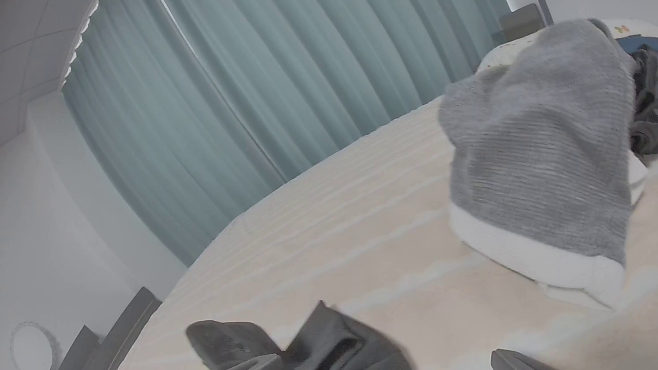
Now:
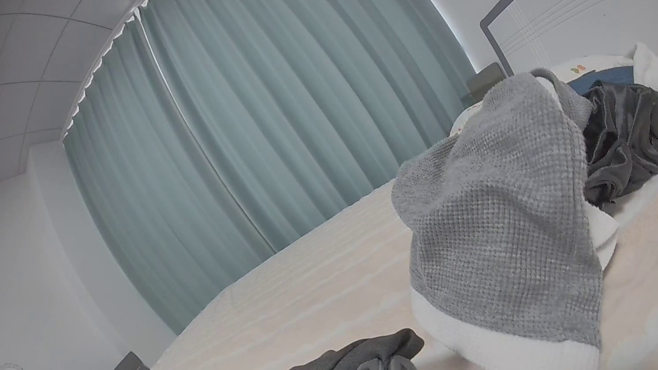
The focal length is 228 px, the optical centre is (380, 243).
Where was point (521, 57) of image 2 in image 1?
[563, 3]
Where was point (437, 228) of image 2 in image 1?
[492, 143]
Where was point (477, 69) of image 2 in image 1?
[513, 8]
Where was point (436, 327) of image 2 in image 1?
[477, 238]
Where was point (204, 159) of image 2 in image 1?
[212, 88]
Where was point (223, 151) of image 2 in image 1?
[233, 78]
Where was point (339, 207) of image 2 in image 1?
[354, 137]
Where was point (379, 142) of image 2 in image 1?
[400, 72]
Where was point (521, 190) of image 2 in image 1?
[575, 118]
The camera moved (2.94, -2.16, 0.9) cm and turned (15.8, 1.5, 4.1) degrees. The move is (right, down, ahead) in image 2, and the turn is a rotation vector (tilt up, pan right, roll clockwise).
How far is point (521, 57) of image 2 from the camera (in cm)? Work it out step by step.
Same point in image 1: (563, 3)
Lens distortion: too large to triangulate
Depth by eye ~ 75.0 cm
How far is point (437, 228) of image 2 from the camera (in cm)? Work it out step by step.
Same point in image 1: (492, 143)
Lens distortion: too large to triangulate
Depth by eye ~ 13.5 cm
